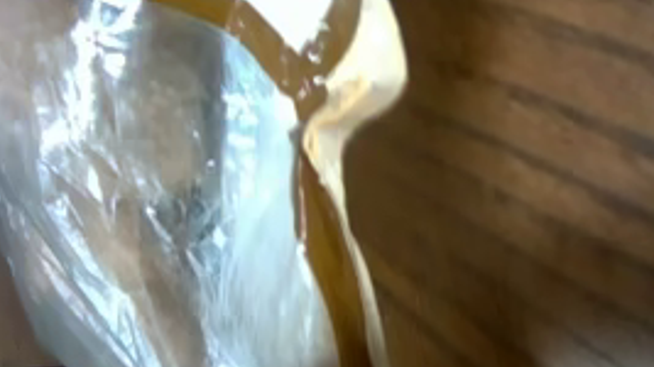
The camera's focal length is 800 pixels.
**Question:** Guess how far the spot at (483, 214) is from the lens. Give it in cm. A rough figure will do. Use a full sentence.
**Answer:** Measured from the camera, the spot at (483, 214) is 10 centimeters away.

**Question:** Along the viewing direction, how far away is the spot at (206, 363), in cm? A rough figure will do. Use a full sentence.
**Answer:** The estimated depth of the spot at (206, 363) from the camera is 11 centimeters.

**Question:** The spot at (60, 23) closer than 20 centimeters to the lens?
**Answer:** Yep

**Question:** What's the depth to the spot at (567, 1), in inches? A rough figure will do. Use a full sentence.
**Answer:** The estimated depth of the spot at (567, 1) from the camera is 3 inches.

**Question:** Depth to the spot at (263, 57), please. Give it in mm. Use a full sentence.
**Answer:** The range from the camera to the spot at (263, 57) is 94 millimeters.

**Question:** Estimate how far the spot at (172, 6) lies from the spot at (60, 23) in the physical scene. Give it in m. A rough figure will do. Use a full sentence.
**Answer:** From the spot at (60, 23) to the spot at (172, 6) it is 0.02 meters.

